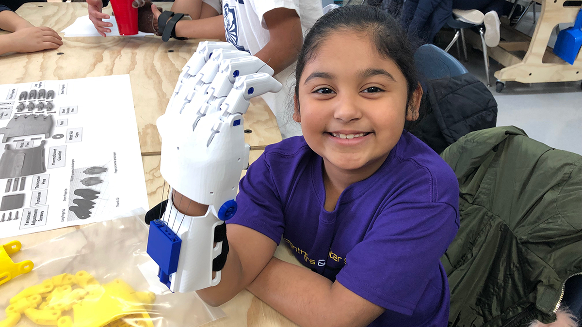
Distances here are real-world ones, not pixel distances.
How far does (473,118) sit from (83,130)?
1.03 m

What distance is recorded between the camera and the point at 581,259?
65 centimetres

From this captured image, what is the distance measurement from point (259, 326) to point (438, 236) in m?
0.29

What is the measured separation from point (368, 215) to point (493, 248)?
1.06ft

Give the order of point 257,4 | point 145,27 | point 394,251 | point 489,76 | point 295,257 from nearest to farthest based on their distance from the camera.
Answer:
point 394,251, point 295,257, point 257,4, point 145,27, point 489,76

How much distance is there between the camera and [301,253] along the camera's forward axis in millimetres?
725

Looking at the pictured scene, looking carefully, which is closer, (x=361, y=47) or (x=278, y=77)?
(x=361, y=47)

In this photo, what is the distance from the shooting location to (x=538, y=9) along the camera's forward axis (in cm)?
427

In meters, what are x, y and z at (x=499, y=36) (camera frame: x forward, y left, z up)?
(2.68, -1.40, 0.85)

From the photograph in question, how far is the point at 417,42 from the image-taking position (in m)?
0.75

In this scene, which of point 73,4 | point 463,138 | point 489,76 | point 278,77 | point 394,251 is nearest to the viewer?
point 394,251

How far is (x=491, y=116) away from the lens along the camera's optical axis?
1135 mm

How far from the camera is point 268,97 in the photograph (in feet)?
4.21

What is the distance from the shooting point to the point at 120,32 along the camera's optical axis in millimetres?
1459

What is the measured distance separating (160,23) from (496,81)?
2.60 m

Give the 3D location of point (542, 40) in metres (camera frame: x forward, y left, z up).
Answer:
(2.74, -1.73, 0.85)

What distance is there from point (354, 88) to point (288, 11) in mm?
567

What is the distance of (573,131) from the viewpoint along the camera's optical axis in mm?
2455

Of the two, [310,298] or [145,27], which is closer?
[310,298]

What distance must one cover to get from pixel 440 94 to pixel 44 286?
105cm

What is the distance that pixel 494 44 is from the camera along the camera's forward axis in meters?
2.71

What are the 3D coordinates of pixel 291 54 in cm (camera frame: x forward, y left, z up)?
(114, 0, 31)

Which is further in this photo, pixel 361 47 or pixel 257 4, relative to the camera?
pixel 257 4
